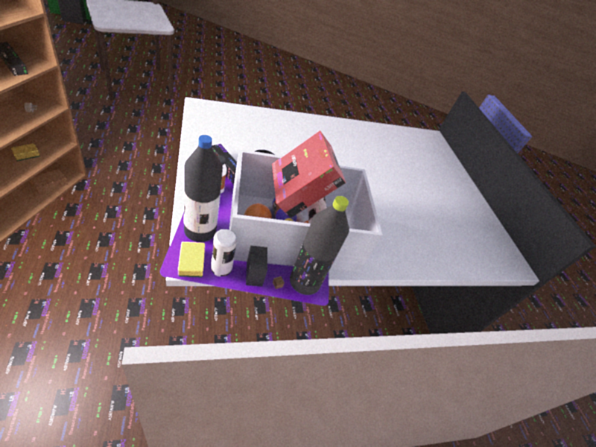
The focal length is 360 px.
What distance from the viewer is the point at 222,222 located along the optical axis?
1048mm

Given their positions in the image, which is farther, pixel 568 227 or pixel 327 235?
pixel 568 227

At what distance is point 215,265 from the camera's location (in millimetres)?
894

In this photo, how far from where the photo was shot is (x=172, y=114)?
2.409m

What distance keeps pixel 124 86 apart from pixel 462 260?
242.9cm

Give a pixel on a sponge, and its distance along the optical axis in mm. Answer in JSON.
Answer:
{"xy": [191, 259], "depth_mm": 907}

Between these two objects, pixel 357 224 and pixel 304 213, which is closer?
pixel 357 224

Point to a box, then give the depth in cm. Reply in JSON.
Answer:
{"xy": [256, 266], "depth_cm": 88.1}

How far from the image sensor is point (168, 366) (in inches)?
17.55

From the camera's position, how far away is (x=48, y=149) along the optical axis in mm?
1670

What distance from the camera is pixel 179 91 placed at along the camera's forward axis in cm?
260.9

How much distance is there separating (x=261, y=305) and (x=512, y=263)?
1.006 metres

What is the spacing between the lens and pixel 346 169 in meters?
1.079

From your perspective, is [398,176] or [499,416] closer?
[499,416]

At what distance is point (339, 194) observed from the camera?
3.784 ft

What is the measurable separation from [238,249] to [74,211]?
3.981 feet

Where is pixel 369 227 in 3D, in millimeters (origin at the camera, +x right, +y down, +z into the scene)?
(196, 11, 983)

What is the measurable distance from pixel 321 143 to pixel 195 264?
17.42 inches

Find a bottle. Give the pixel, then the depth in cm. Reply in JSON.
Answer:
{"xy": [320, 247], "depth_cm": 80.7}

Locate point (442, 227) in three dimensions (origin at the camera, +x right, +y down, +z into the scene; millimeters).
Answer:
(506, 14, 1266)
